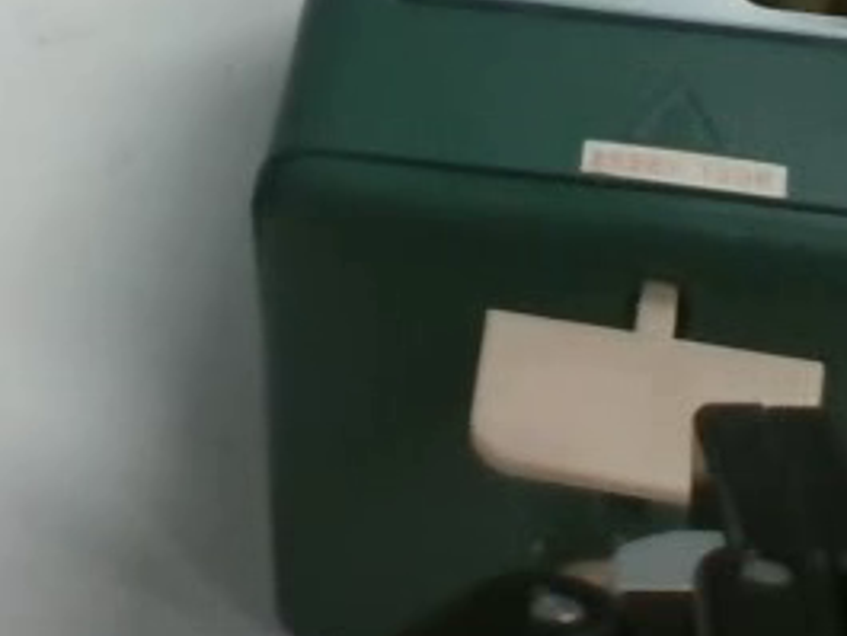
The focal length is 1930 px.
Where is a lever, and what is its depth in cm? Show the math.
Pixel: (640, 394)
Opposite edges: (630, 495), (667, 285)
Size in pixels = √((667 − 630)² + (495 − 285)²) = 213 px
True size ≈ 3.2 cm
Depth = focal length × true size ÷ size in pixels = 1930 × 3.2 ÷ 213 = 29.0 cm
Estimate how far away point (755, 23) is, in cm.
30.4
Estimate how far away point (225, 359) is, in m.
0.45
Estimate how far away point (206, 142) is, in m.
0.49
